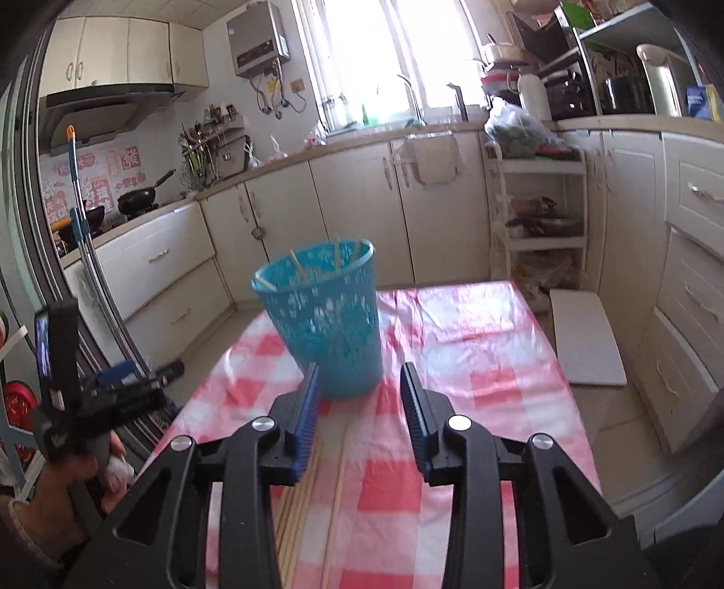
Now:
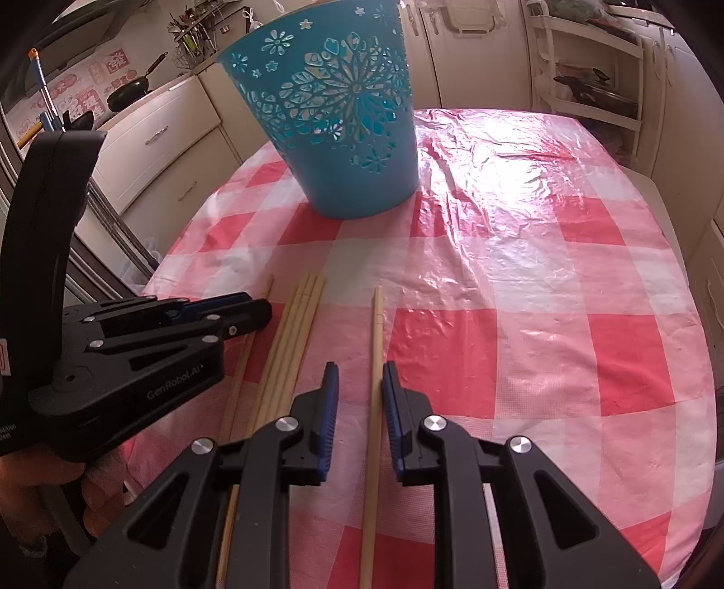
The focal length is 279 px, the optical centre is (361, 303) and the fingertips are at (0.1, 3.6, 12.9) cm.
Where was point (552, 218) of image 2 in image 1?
[470, 392]
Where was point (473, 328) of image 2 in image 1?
[410, 470]
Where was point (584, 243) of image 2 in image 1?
[489, 407]
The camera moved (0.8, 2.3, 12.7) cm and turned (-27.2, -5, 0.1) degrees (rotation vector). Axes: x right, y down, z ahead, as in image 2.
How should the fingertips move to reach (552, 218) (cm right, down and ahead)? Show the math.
Match in image 1: (470, 392)
Lens distortion: too large to triangulate
Depth by eye ≈ 15.9 cm
Right of the camera ≈ 13.7 cm
Down from the camera ≈ -6.1 cm
From the fingertips = (right, down, depth) − fingertips = (13.7, -6.1, 15.9) − (0.1, 3.6, 12.9) = (13.6, -9.7, 3.0) cm
Between the fingers? no
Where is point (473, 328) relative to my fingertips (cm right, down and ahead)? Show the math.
Match in image 1: (410, 470)
Lens distortion: large, but it mostly cancels out here
Without the rotation = (410, 470) rotated by (27.2, 5, -0.1) degrees = (427, 322)
Parallax in x = 427 − 473 = -46 px
Pixels from centre = 427 − 361 = 66 px
Depth = (focal length × move right − pixels from centre × move ahead) ÷ parallax = (279 × 0.8 − 66 × 12.7) ÷ (-46) = (223.2 − 838.2) ÷ (-46) = -615 ÷ (-46) = 13.4 cm
Right of the camera ≈ 5.7 cm
Down from the camera ≈ 1.3 cm
From the fingertips = (right, down, depth) − fingertips = (5.7, 1.3, 13.4) − (0.1, 3.6, 12.9) = (5.6, -2.3, 0.5) cm
Between the fingers? no
